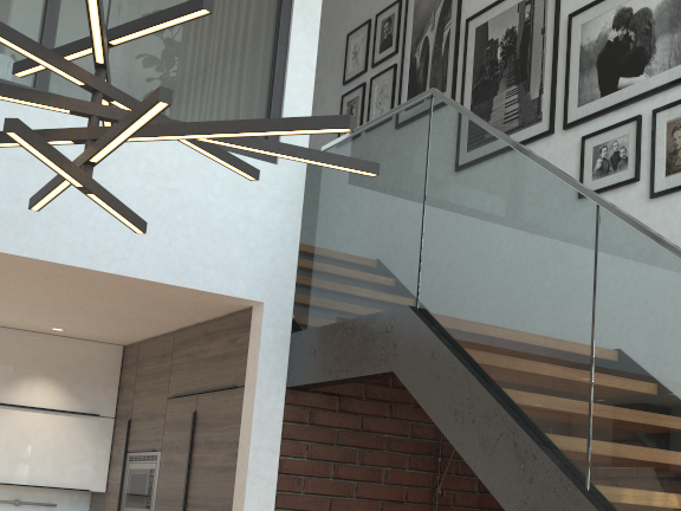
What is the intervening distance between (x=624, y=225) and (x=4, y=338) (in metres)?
4.41

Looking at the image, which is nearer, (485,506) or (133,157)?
(133,157)

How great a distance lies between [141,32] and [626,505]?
1964 mm

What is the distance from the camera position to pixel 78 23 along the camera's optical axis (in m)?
4.95

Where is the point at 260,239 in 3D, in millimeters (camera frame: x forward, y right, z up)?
(5161, -387, 75)

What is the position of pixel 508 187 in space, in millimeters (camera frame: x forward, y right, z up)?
(3895, 627, 252)

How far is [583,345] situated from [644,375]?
0.99 ft

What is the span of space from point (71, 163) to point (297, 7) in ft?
12.1

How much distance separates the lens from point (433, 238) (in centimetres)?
428

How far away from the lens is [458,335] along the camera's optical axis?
3990 millimetres

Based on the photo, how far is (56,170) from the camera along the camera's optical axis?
1974 millimetres

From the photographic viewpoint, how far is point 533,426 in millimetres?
3494

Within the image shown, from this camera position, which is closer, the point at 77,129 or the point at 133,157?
the point at 77,129

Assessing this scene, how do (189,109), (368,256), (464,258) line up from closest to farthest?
(464,258) → (368,256) → (189,109)

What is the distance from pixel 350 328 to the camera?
464 centimetres

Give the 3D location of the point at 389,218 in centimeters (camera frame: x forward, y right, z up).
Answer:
(462, 22, 16)

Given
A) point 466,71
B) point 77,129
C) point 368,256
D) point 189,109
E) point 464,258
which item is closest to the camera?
point 77,129

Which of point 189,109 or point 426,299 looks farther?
point 189,109

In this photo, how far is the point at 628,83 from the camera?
5.14 m

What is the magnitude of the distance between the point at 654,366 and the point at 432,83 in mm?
3986

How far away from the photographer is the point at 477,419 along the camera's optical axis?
3.71 m

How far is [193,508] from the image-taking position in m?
5.39

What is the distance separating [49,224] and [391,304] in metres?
1.54
